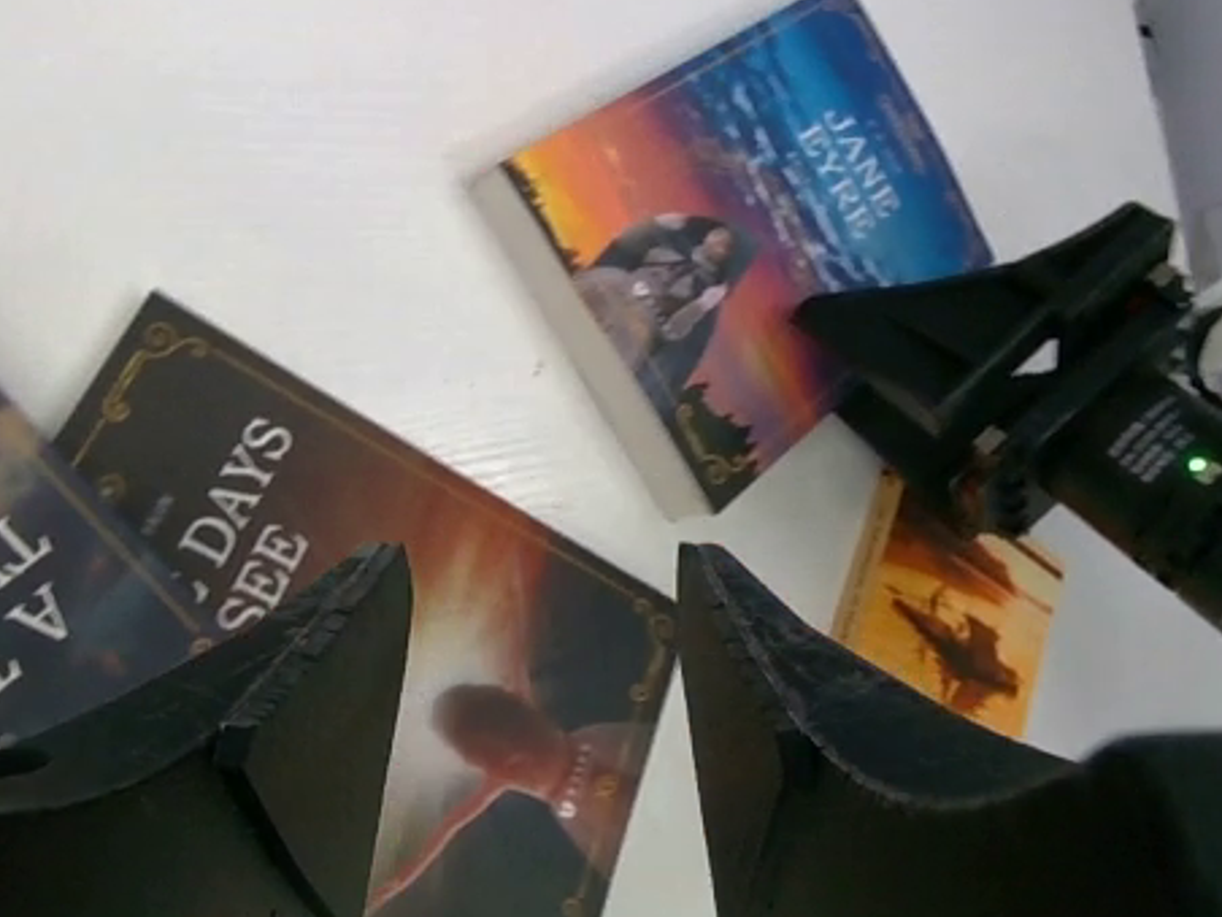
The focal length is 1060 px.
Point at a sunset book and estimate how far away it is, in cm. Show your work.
Pixel: (774, 174)
Endpoints: (655, 81), (844, 393)
Apparent size = √((844 − 655)² + (393 − 81)²) = 365 px
True size ≈ 14.3 cm
Depth = focal length × true size ÷ apparent size = 1060 × 14.3 ÷ 365 = 41.5 cm
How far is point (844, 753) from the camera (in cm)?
7.4
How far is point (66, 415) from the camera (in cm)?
30.1
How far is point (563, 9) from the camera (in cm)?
41.2
